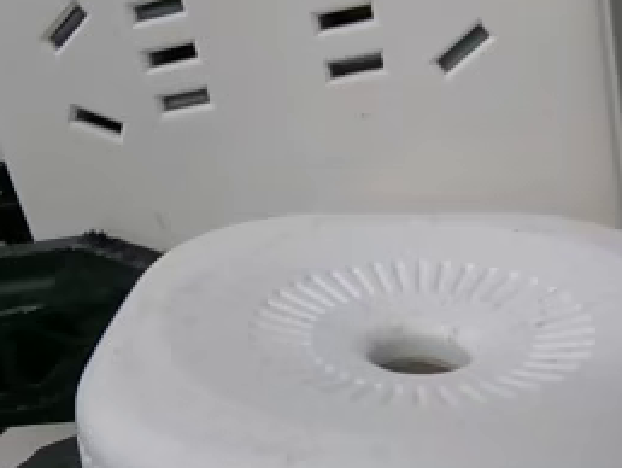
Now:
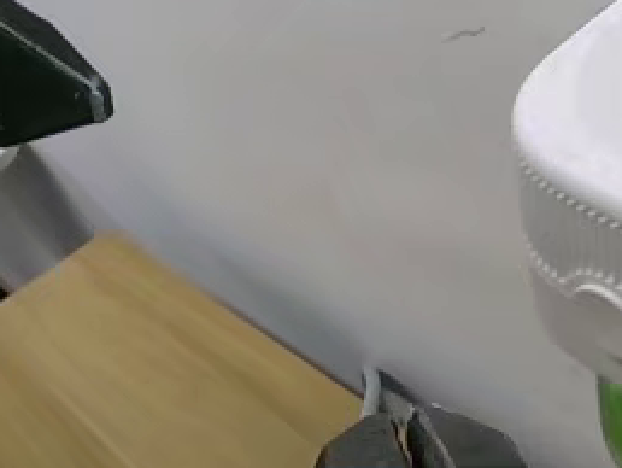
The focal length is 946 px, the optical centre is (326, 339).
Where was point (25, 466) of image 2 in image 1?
out of view
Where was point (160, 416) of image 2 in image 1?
out of view
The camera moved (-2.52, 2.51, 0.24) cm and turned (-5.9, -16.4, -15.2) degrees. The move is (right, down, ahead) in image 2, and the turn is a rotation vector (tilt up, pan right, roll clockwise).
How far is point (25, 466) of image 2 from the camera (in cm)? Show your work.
In image 1: out of view, so can't triangulate
Depth ≈ 47.7 cm
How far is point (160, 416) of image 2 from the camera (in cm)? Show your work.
In image 1: out of view, so can't triangulate
Depth ≈ 47.4 cm
